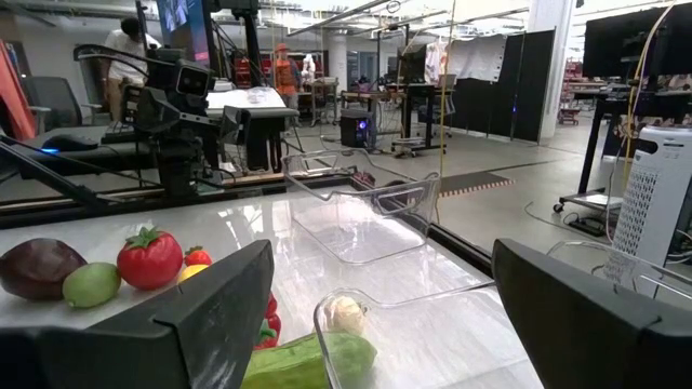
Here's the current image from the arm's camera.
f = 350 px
Q1. Dragging both straight at the camera, does the green cucumber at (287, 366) reach it after the red tomato at (149, 257)?
A1. No

Q2. Which half of the photo should I crop off to keep the red tomato at (149, 257), left or right?
A2. Right

Q3. Someone behind the camera is looking at the green cucumber. Which way should they turn their head to see the red tomato at (149, 257), left or right?
A3. Left

Q4. If the red tomato at (149, 257) and the green cucumber were lined up directly in front of the lens without changing how far each is from it, which would be at least partly hidden, the green cucumber or the red tomato at (149, 257)?
A4. The red tomato

Q5. Which is safer from a crop that removes the top part of the photo, the red tomato at (149, 257) or the green cucumber?
A5. The green cucumber

Q6. Suppose the green cucumber is slid to the right in the camera's view while the gripper stays still. Relative to the gripper, is the green cucumber moving away from it or toward it?
A6. Toward it

